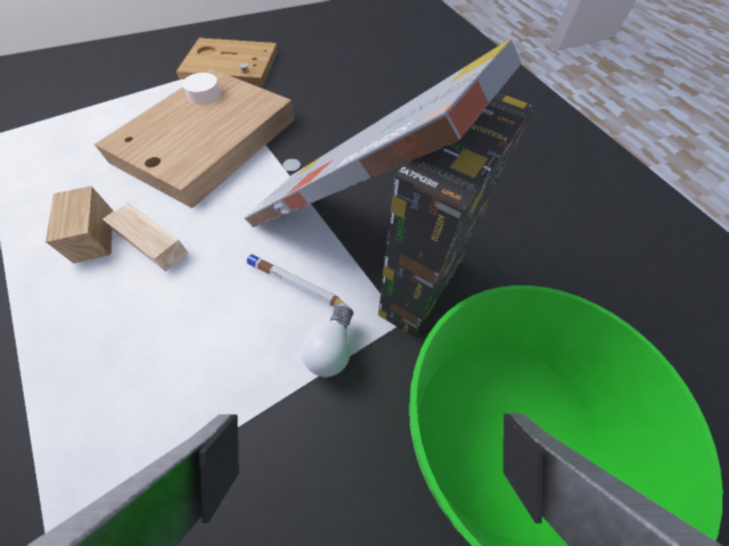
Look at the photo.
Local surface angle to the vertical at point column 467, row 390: 90°
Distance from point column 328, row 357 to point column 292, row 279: 0.092 m
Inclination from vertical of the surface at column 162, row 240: 90°
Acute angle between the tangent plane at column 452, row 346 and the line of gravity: 13°
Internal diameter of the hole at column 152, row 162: 0.017 m
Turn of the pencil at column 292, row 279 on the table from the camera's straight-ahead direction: 64°
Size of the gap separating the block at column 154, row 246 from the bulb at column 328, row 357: 0.156 m
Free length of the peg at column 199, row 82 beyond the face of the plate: 0.017 m
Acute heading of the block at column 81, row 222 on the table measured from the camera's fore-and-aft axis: 21°
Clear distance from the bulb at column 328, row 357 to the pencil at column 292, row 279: 0.008 m
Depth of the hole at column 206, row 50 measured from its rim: 0.006 m
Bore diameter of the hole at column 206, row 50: 0.027 m
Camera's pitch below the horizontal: 59°
